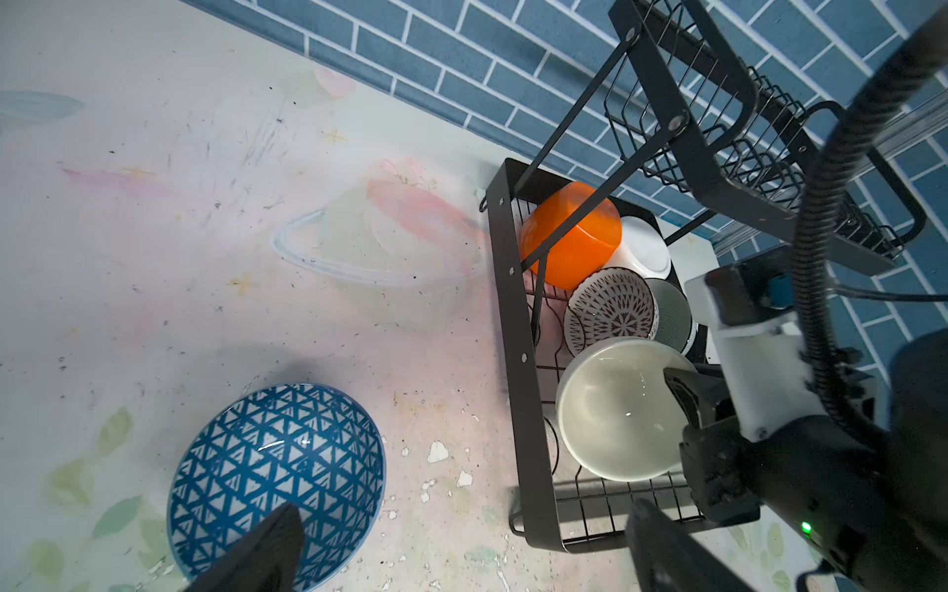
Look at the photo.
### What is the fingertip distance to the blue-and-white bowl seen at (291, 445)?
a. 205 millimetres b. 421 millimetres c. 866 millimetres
a

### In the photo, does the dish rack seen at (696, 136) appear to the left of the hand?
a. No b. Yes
a

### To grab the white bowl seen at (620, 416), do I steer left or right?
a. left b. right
b

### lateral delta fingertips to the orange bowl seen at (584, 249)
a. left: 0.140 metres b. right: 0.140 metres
b

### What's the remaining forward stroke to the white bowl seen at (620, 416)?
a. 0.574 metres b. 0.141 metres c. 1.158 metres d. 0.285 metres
b

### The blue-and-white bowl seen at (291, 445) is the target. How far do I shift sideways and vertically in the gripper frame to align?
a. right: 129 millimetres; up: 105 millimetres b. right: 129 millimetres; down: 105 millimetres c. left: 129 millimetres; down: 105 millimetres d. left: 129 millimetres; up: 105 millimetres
c

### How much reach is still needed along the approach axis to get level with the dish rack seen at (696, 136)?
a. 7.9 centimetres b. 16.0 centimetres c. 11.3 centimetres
b

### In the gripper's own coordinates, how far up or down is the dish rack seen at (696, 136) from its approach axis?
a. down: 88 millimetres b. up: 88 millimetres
b

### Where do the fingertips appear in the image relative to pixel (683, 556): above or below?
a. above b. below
a

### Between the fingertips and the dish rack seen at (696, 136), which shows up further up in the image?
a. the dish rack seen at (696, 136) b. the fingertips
a

